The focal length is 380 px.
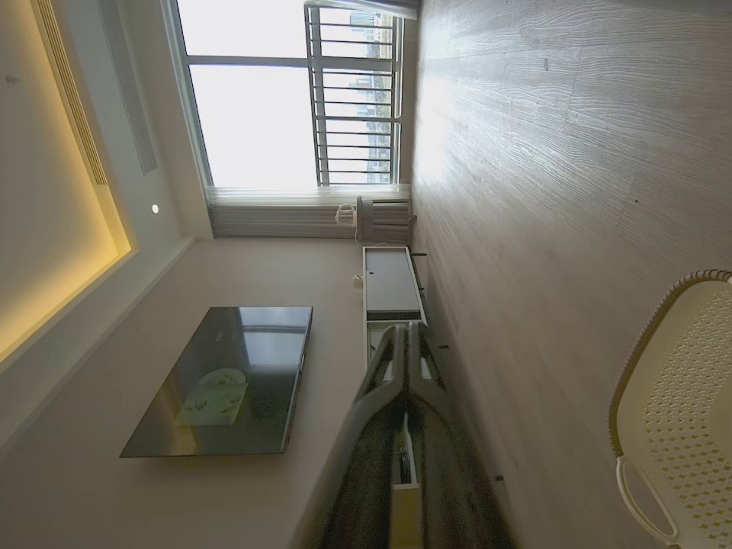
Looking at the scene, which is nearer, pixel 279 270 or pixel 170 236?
pixel 279 270

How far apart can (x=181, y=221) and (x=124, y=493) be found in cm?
282.1

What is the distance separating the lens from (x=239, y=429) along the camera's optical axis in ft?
6.30

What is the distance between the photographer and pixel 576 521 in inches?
34.24

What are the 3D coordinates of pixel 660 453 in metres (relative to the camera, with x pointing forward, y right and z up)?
(0.442, 0.378, -0.231)

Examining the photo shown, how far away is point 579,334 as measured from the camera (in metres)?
0.84

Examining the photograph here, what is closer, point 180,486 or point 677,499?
point 677,499

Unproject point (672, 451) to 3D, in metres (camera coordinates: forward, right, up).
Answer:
(0.439, 0.392, -0.227)

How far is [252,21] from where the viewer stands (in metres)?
3.40

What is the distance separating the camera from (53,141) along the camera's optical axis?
2871 millimetres

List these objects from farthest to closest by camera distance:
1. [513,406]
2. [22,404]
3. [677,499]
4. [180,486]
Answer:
[22,404] → [180,486] → [513,406] → [677,499]

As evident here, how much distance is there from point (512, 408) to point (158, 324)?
8.426ft

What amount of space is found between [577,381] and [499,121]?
0.93m

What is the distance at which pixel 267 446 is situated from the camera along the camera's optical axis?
1.82 meters

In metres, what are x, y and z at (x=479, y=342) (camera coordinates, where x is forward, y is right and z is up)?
(1.665, 0.514, -0.311)

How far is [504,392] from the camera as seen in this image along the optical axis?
4.459ft

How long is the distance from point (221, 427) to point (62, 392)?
1.18 metres

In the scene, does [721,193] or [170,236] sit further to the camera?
[170,236]

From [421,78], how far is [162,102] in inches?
92.21

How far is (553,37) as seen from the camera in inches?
35.27

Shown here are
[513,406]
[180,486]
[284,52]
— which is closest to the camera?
[513,406]

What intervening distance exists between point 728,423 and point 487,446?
128.8 cm

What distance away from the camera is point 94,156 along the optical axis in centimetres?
307.5
